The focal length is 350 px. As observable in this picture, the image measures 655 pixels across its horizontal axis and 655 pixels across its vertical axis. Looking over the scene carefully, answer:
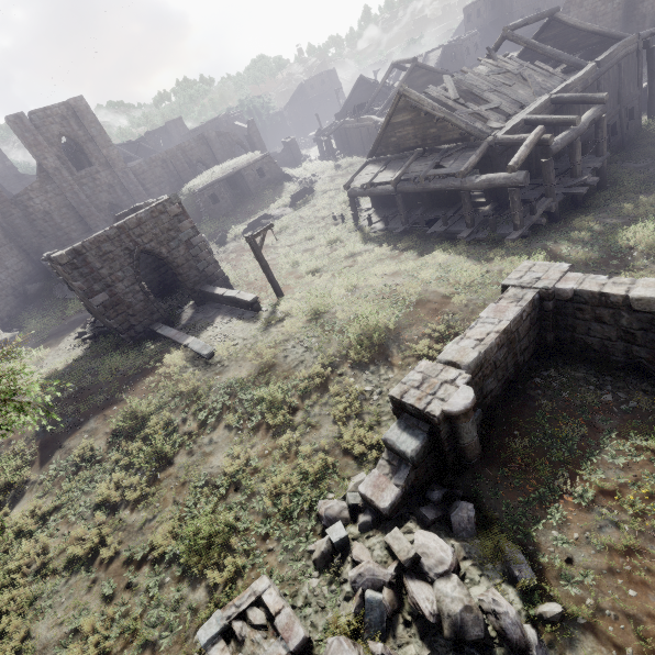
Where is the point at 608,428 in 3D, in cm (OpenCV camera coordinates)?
(621, 222, 760)

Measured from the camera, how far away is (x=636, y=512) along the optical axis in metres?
6.15

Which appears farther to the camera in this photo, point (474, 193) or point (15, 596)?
point (474, 193)

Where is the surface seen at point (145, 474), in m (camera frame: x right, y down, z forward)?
(-5.28, 4.27, 10.30)

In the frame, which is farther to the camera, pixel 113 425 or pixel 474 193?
pixel 474 193

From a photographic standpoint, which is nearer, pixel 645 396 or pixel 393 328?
pixel 645 396

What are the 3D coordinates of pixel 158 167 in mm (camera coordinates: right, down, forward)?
(-16636, -15797, 35381)

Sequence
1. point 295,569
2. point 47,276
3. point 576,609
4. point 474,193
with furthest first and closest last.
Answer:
point 47,276 > point 474,193 > point 295,569 > point 576,609

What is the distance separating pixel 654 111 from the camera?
23.5m

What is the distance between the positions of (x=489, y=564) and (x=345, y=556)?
262 centimetres

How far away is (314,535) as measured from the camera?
7447 millimetres

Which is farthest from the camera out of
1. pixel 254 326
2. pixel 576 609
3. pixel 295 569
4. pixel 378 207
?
pixel 378 207

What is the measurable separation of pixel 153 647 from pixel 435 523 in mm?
5699

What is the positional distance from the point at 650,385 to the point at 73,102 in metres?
41.5

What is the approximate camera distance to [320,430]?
9892 millimetres

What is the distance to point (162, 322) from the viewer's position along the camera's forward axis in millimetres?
17904

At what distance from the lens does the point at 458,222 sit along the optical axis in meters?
18.1

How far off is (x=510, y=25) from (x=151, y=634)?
103 ft

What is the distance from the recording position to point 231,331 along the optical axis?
48.2 feet

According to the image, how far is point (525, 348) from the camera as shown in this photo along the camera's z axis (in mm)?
9164

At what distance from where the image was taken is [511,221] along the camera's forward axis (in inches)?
627

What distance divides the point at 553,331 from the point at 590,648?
6.70 meters

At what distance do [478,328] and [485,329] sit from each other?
164mm
